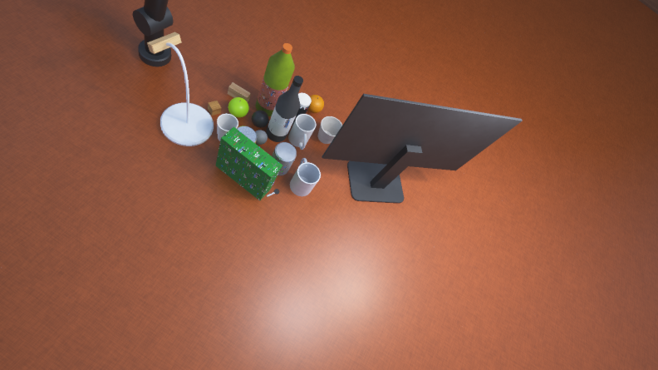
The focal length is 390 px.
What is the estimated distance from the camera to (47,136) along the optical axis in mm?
1136

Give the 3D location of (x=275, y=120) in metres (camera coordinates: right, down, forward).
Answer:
(-0.181, -0.220, 1.303)

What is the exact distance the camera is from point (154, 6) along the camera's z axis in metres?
1.152

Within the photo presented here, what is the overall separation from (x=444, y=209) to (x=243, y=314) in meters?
0.870

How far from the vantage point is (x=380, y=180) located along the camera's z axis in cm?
139.2

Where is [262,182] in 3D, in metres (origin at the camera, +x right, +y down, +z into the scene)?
(-0.205, -0.008, 1.183)

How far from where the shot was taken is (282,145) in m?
1.271

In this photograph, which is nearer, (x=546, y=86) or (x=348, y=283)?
(x=348, y=283)

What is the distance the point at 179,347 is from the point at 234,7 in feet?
4.334

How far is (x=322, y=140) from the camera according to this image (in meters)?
1.454

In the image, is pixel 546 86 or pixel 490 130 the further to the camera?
pixel 546 86

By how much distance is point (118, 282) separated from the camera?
1036mm

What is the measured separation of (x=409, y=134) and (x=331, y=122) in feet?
1.244

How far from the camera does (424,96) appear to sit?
178.8cm

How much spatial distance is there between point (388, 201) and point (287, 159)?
430 mm

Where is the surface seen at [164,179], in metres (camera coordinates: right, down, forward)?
(-0.511, -0.019, 1.201)

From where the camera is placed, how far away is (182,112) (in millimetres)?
1302

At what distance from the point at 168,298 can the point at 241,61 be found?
91.9 centimetres

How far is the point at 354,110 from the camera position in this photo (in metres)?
1.038

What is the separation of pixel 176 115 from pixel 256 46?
486 millimetres
